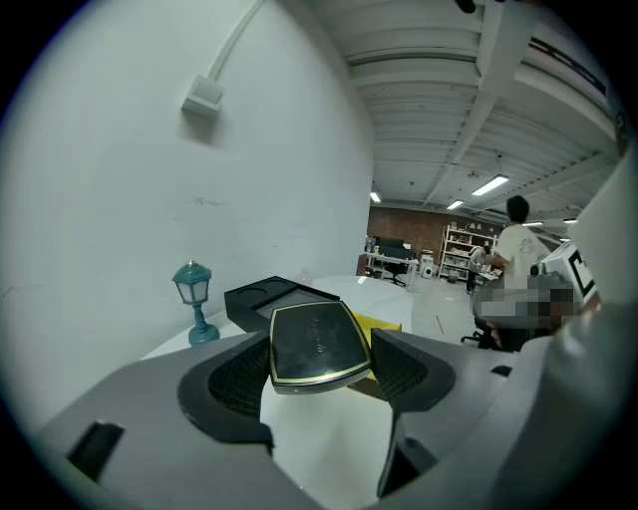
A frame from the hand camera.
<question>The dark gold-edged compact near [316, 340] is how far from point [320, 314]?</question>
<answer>0.020 m</answer>
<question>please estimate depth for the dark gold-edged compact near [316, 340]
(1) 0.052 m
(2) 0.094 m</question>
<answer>2</answer>
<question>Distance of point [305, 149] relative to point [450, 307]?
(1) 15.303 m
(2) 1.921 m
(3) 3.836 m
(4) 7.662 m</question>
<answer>3</answer>
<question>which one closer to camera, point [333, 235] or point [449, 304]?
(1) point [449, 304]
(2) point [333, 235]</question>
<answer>2</answer>
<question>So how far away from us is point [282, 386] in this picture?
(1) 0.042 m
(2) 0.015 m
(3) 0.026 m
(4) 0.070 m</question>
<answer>4</answer>
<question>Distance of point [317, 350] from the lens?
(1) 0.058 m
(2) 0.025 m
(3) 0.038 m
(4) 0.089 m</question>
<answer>4</answer>
